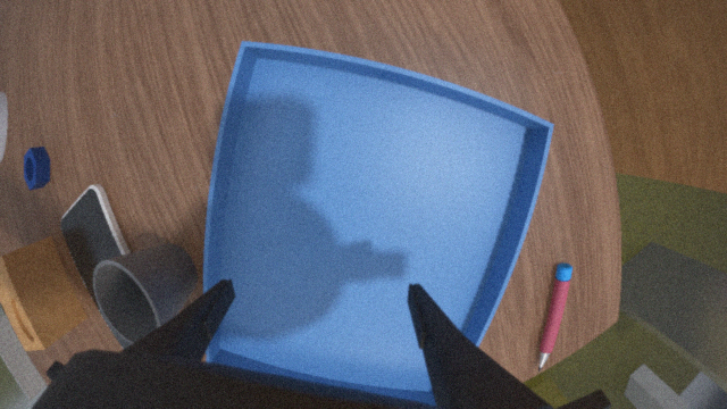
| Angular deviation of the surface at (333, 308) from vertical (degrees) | 90 |
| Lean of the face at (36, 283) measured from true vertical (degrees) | 0 |
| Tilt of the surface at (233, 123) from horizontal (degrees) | 90 |
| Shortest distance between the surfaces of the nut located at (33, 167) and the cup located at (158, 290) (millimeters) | 141 |
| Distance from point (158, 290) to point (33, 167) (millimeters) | 189 |
